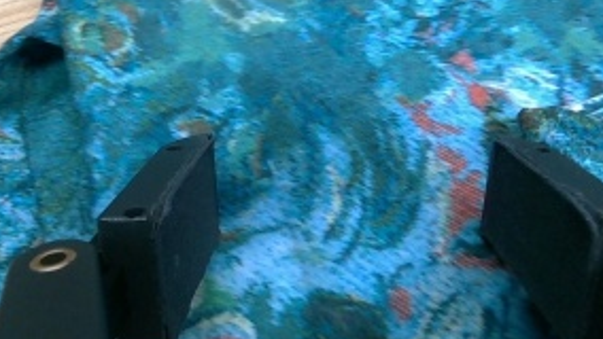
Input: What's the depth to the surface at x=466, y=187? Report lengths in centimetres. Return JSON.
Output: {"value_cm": 11.1}
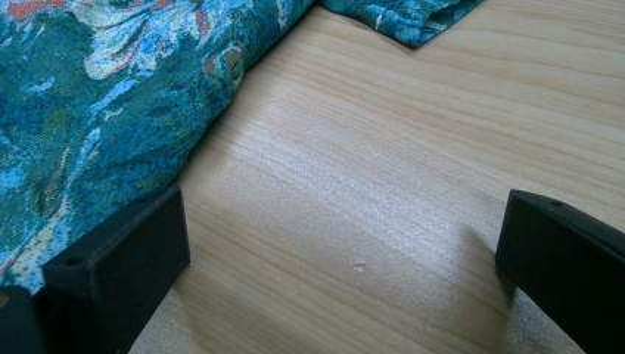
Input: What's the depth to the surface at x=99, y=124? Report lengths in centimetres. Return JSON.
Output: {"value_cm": 11.2}
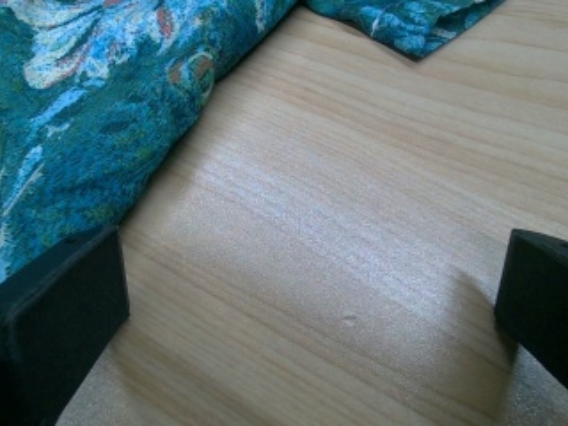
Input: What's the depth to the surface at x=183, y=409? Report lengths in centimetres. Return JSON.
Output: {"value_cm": 8.5}
